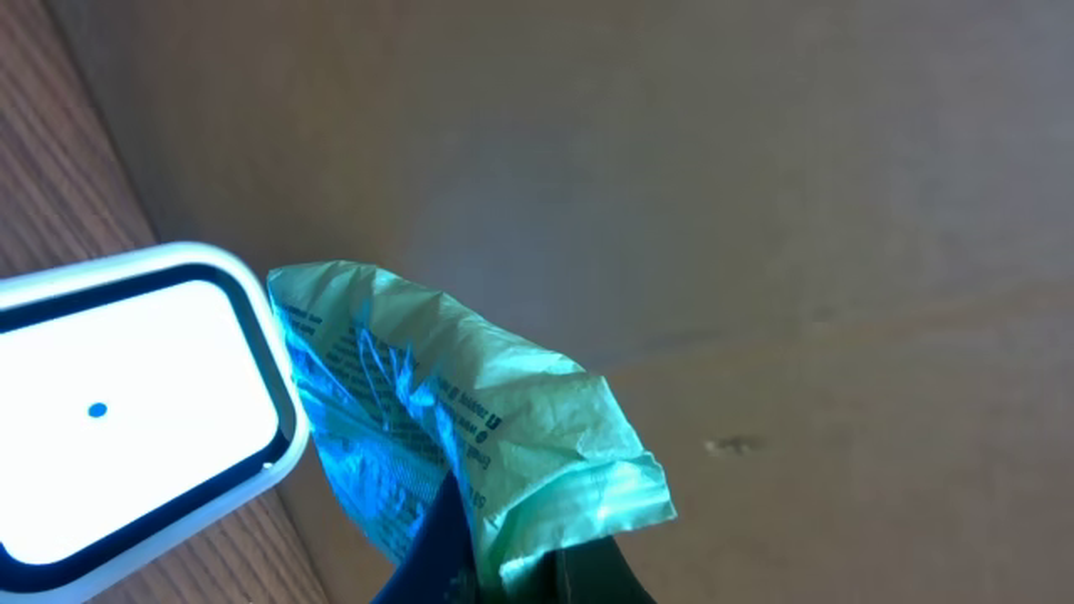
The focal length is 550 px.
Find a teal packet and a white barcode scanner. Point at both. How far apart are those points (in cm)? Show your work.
Teal packet: pixel (438, 396), depth ≈ 8.6 cm
White barcode scanner: pixel (155, 430), depth ≈ 16.2 cm
Gap across the image ≈ 10.1 cm
Depth gap = 16.2 − 8.6 = 7.6 cm
Total distance = √(gap across the image² + depth gap²) = √(10.1² + 7.6²) = 12.6 cm
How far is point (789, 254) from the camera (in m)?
0.179
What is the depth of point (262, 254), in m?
0.255
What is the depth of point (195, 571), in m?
0.234
